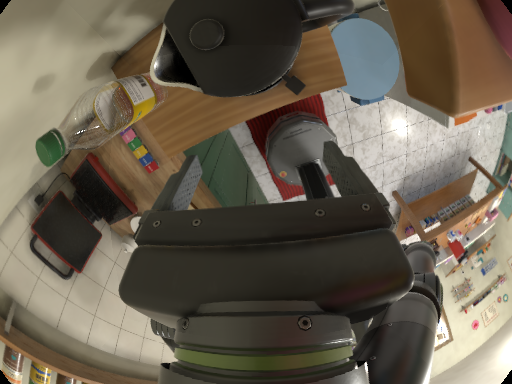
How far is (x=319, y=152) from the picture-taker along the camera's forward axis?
1209 millimetres

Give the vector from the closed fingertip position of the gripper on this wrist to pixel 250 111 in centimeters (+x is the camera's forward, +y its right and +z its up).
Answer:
(19.5, -1.5, 13.2)

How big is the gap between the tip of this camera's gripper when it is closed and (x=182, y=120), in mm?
288

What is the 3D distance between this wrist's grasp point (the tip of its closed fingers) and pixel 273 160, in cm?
111.7

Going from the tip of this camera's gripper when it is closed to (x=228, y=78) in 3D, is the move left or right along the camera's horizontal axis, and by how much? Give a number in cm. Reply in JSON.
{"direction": "left", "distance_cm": 2.6}

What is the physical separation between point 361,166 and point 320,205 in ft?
5.872

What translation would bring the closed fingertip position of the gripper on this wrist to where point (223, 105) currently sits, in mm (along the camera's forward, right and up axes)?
(186, -69, 143)

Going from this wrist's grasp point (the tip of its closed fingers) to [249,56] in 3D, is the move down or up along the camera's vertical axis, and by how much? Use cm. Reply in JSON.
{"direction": "up", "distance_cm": 7.2}

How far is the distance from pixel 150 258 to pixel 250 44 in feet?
0.490

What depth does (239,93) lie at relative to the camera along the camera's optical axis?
0.141 metres

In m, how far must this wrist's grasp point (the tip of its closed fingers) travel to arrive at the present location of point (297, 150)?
1.107

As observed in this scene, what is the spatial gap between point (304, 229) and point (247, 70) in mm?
126

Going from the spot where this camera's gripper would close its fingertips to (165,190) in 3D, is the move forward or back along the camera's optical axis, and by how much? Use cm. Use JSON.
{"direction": "back", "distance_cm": 4.1}

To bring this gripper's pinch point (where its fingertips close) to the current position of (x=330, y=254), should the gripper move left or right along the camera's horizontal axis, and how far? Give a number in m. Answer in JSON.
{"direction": "right", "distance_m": 0.020}

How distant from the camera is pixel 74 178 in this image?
19.26 inches

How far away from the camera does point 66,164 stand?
0.508 m

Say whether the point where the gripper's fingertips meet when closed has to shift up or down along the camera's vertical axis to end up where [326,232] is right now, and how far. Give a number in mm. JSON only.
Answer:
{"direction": "down", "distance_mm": 46}

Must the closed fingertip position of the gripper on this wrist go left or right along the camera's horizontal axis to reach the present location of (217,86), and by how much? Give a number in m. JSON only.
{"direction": "left", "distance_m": 0.035}

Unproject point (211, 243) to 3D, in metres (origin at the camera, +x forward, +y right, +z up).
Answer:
(0.067, -0.017, -0.019)

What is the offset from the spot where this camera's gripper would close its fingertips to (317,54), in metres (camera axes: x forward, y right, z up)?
(0.115, 0.113, 0.229)
